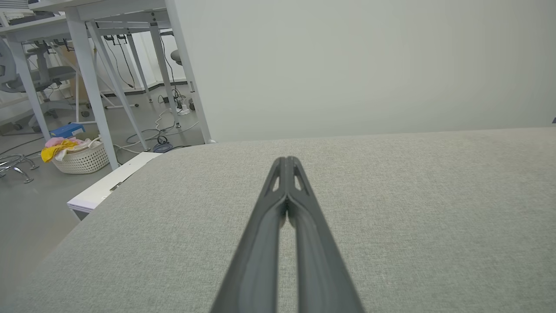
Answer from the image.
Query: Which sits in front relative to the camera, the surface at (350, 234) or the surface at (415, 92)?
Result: surface at (350, 234)
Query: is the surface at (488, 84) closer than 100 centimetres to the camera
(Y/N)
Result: Y
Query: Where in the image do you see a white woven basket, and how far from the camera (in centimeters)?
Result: (83, 162), 111 centimetres
